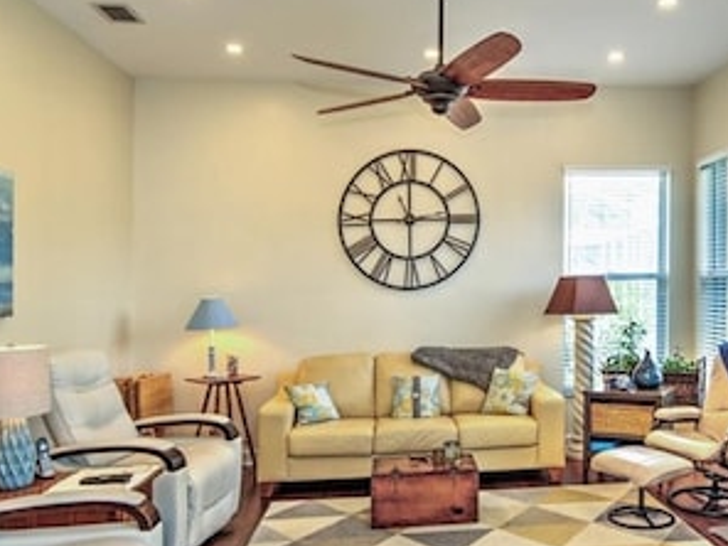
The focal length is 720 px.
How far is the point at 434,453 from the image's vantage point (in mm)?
4442

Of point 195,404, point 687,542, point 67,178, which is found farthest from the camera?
point 195,404

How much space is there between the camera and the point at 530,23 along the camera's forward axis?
4.41 meters

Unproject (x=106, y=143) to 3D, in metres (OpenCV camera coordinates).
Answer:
(-1.82, -0.91, 5.41)

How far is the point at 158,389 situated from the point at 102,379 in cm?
116

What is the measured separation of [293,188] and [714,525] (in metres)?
3.88

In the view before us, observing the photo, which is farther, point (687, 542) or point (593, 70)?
point (593, 70)

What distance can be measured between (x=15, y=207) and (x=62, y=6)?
4.05 feet

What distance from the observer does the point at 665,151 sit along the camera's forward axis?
585 centimetres

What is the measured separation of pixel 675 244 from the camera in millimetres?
5793

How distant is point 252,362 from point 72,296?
1.49 m

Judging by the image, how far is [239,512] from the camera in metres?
4.54

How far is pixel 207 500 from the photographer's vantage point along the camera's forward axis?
3804mm

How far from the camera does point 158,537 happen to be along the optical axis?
9.01ft

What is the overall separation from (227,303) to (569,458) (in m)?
2.99

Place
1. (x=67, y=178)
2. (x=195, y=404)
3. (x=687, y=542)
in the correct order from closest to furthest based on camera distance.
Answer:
(x=687, y=542) → (x=67, y=178) → (x=195, y=404)

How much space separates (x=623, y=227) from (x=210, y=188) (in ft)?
11.2

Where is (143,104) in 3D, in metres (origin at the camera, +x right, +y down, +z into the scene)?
(-1.70, -1.31, 5.91)

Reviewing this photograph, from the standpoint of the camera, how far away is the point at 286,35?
4755 millimetres

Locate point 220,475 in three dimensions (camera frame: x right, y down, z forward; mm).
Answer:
(-771, 1120, 3955)

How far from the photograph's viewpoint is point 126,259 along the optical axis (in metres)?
5.79

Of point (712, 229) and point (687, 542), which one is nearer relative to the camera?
point (687, 542)

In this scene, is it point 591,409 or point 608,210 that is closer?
point 591,409
